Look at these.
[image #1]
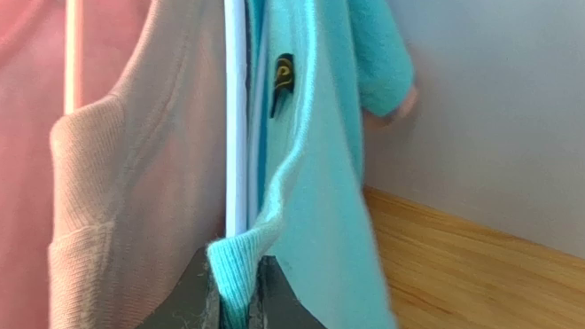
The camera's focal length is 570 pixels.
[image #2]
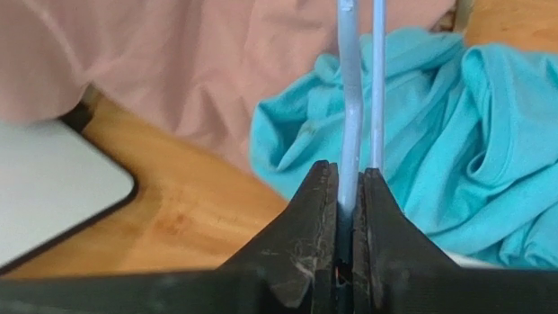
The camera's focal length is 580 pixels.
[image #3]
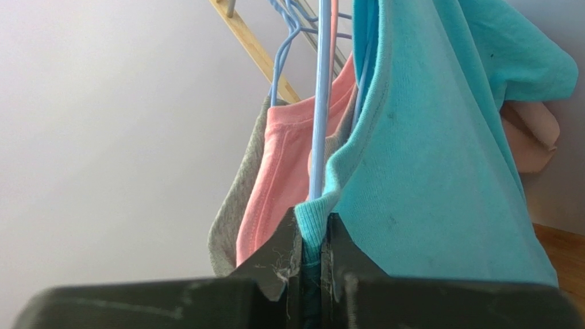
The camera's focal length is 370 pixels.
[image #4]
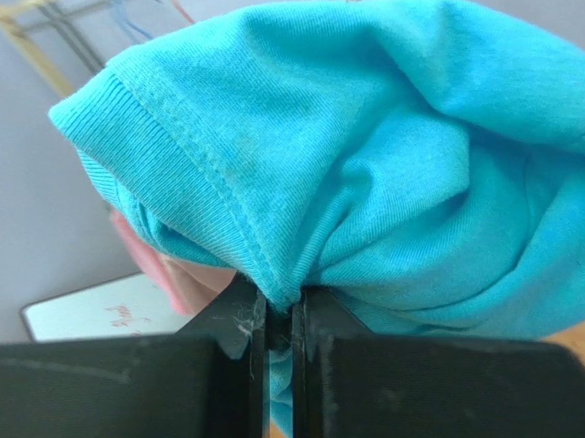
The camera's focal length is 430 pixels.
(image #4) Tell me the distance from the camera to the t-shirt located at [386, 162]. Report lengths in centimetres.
11.1 centimeters
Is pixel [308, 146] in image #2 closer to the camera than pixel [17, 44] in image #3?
Yes
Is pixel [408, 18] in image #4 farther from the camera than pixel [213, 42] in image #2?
No
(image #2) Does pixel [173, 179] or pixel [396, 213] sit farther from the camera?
Pixel [173, 179]
